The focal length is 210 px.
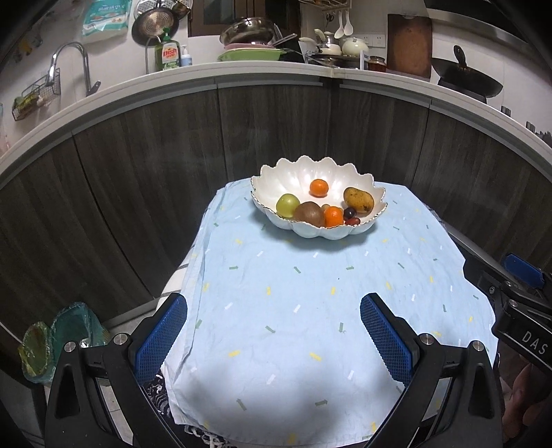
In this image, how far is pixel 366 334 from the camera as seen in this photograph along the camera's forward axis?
24.2 cm

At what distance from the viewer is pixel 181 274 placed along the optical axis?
32.8cm

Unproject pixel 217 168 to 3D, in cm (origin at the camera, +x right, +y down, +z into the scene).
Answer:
(-16.4, -19.5, 59.0)

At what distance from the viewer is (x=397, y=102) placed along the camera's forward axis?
1.520 ft

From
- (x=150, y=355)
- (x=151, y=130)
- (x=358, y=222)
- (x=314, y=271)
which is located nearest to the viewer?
(x=150, y=355)

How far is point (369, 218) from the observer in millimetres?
396

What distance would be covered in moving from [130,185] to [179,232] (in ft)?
0.737

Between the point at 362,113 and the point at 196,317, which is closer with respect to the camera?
the point at 196,317

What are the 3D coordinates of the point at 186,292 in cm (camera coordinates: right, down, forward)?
(-13.2, 8.9, 29.5)

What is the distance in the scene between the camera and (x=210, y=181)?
601 mm

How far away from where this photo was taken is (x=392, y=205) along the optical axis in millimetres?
473

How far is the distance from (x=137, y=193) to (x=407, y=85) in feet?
2.645

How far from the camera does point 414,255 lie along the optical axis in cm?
34.3

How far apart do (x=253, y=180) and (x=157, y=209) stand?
316 mm

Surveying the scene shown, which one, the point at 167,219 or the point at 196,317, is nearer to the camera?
the point at 196,317

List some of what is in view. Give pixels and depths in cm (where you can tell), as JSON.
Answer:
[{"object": "white scalloped bowl", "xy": [296, 175], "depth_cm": 51.1}, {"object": "white counter", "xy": [241, 69], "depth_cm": 42.9}, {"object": "greenish plastic bag", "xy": [58, 340]}, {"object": "brown kiwi", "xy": [309, 214], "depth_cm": 35.5}, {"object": "light blue cloth", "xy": [310, 293], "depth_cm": 30.0}, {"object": "green fruit", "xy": [287, 204], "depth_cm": 40.0}]

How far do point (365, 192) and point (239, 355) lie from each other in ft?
1.225

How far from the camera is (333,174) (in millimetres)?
506
